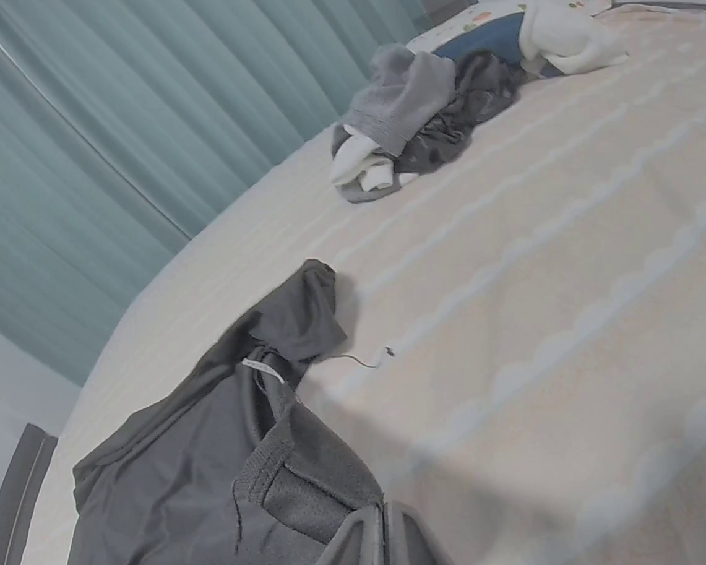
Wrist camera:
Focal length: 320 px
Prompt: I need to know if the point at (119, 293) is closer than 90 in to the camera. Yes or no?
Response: Yes.

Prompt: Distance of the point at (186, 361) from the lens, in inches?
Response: 16.8 in.

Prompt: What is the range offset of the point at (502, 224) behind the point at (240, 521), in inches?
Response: 2.7 in.

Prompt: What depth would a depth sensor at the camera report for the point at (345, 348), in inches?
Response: 9.5 in.

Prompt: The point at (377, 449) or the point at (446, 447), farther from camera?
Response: The point at (377, 449).

